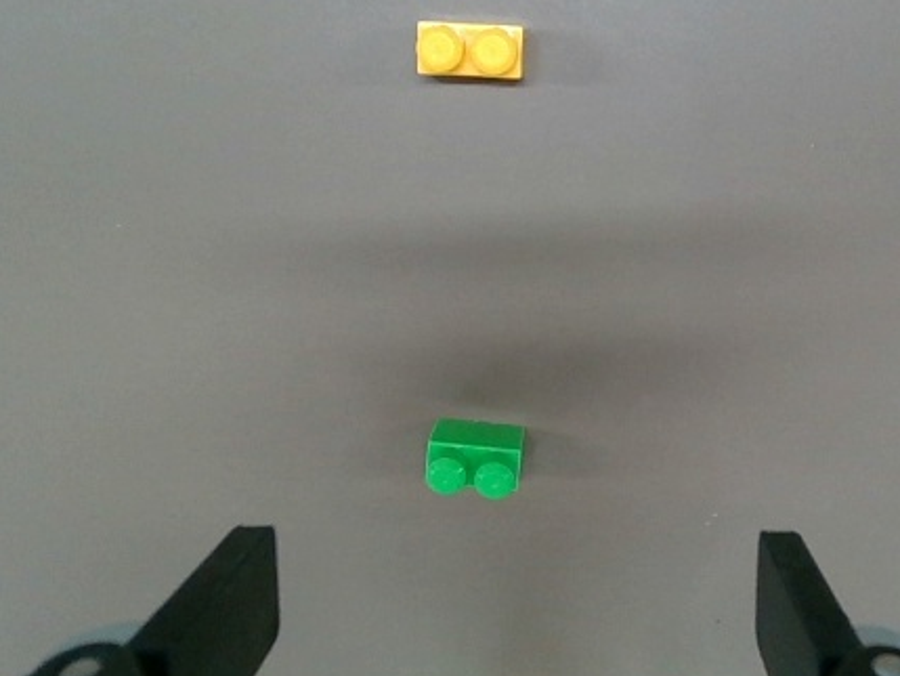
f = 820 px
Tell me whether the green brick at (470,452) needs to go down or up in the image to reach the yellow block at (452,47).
up

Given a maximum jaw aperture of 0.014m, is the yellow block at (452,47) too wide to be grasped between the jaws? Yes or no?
yes

